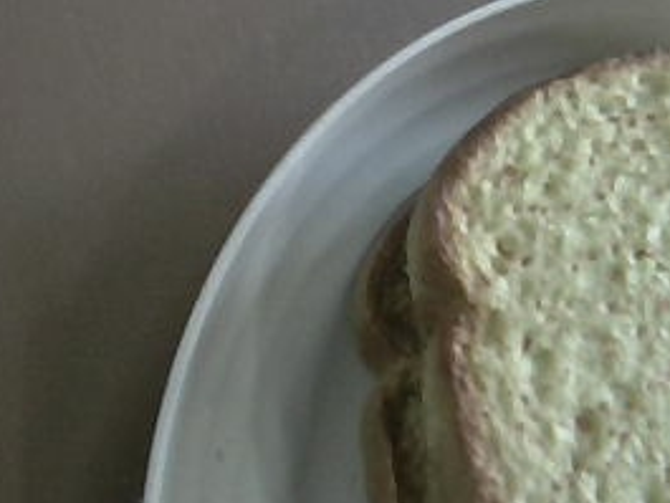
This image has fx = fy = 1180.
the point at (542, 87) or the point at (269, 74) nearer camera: point at (542, 87)
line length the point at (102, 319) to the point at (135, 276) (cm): 0.9
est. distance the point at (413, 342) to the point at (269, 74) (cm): 5.8
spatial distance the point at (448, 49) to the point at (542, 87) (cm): 2.0
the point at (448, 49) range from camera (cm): 20.2
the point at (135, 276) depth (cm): 20.9
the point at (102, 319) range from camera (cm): 20.7
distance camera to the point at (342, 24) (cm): 22.4
